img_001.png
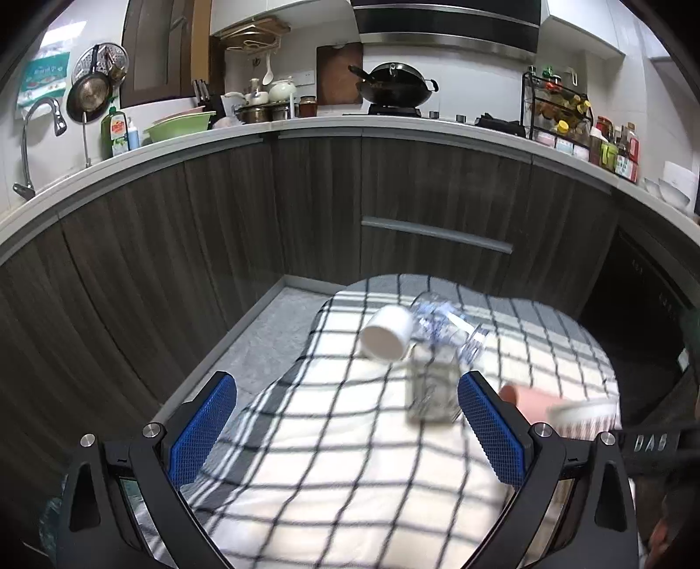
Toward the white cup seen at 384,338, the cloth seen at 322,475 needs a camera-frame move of 3.1 in to the right, 5.4 in up and 4.3 in forward.
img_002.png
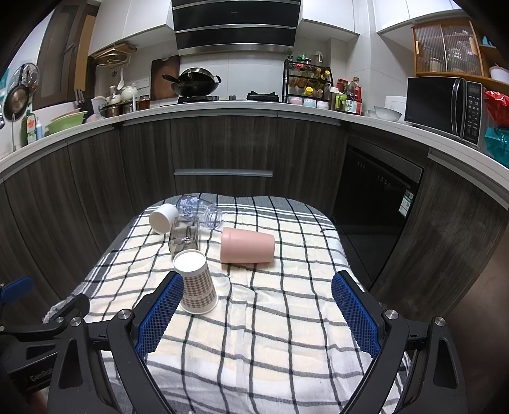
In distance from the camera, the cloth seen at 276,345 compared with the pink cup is closer.
